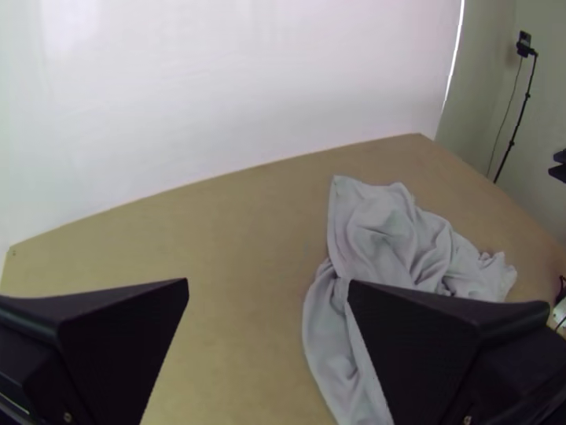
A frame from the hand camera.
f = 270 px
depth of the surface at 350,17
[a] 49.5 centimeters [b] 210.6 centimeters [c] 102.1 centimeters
[a]
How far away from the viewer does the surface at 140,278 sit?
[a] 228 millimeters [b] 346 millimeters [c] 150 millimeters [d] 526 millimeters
[b]
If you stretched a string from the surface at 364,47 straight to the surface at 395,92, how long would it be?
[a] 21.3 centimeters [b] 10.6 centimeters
[a]
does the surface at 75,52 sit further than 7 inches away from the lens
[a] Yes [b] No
[a]
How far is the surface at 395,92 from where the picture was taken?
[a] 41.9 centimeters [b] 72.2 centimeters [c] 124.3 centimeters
[b]
